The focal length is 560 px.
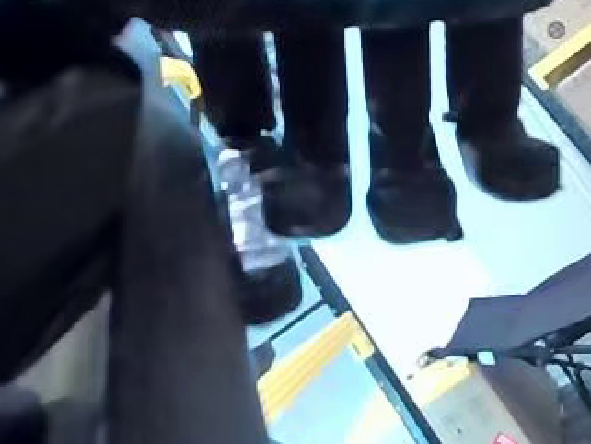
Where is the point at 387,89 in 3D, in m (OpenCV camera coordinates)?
(0.017, -0.024, 0.102)

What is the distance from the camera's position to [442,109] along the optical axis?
11.7cm

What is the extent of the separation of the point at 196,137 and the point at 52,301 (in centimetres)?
3.3

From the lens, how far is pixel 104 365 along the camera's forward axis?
67 mm

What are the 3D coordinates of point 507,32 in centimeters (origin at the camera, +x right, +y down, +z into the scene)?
(3.9, -3.4, 9.8)

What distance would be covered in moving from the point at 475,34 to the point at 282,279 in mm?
56

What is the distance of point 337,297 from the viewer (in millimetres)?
1306

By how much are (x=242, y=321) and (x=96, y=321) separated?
0.02 metres

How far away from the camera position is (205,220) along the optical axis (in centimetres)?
7.7

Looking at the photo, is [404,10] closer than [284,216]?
Yes

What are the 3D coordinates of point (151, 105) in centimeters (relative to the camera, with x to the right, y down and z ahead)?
(-2.2, -1.7, 8.4)

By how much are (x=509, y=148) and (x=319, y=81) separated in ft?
0.14

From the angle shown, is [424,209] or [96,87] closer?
[96,87]

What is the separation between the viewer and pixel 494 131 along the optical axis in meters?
0.11

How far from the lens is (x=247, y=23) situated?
6.8cm

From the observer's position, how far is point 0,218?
0.06 meters

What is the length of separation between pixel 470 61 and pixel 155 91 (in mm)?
56

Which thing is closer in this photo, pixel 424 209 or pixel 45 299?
pixel 45 299

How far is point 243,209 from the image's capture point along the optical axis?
0.10m

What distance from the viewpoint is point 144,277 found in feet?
0.22

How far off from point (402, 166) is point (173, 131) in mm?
47
